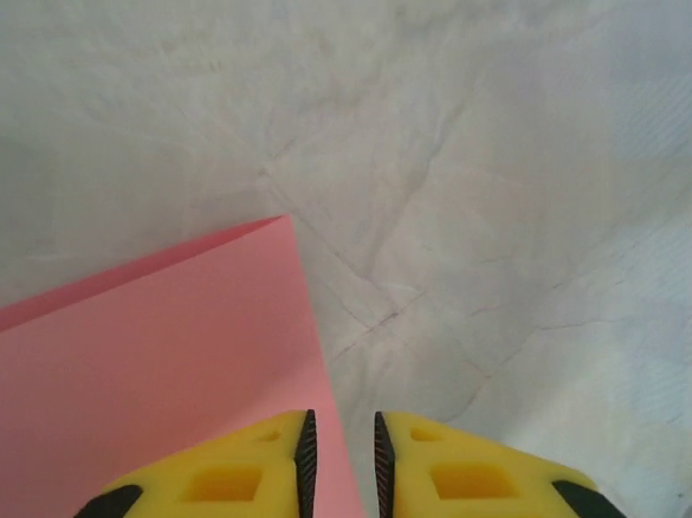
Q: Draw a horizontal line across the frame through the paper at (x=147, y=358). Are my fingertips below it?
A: Yes.
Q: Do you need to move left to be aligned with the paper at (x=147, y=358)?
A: yes
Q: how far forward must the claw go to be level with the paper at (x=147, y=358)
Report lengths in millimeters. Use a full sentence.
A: The approach depth from the fingertips to the paper at (x=147, y=358) is about 8 mm.
